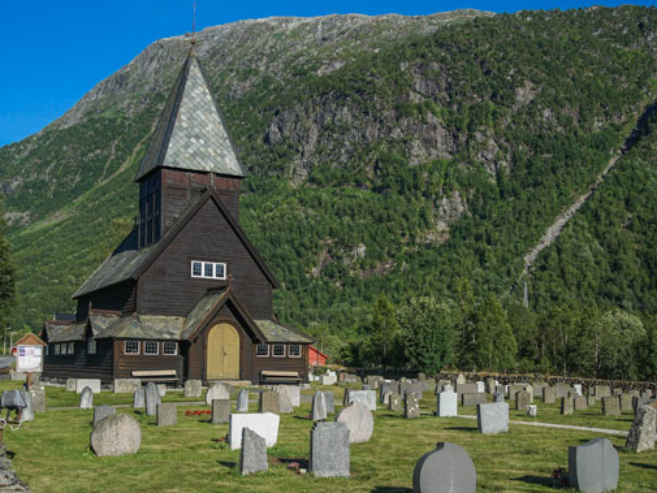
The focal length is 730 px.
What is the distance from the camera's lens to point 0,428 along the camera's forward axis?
48.8ft

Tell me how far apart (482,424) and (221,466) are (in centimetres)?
848

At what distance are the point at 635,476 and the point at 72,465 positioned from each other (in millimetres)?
11018

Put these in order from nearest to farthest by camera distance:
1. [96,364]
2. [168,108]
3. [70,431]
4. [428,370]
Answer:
1. [70,431]
2. [96,364]
3. [168,108]
4. [428,370]

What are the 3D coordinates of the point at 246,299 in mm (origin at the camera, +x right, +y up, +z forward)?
(-5147, -3352, 46054)

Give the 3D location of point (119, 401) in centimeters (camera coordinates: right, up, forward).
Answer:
(-874, -647, 3072)

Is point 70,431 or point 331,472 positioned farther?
point 70,431

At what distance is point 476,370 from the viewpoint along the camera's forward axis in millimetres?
77702

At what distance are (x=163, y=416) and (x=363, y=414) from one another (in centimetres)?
625

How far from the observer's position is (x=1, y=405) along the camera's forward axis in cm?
1670

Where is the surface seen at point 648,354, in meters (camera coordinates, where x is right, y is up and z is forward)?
(28.04, -9.46, 63.58)

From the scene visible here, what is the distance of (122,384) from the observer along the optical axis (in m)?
35.6

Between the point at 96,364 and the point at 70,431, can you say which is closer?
the point at 70,431

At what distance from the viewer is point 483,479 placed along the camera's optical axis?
13511mm

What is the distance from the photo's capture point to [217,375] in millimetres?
41651

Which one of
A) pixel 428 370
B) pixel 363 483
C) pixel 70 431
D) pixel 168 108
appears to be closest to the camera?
pixel 363 483

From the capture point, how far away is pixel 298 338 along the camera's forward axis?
4553 cm

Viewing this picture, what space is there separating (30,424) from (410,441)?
36.0ft

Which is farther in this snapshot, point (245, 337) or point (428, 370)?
point (428, 370)

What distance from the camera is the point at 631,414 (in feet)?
96.0

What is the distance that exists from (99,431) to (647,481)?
11.1 m

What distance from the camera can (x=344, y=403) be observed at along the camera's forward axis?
29.6 meters

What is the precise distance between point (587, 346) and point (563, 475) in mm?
65769
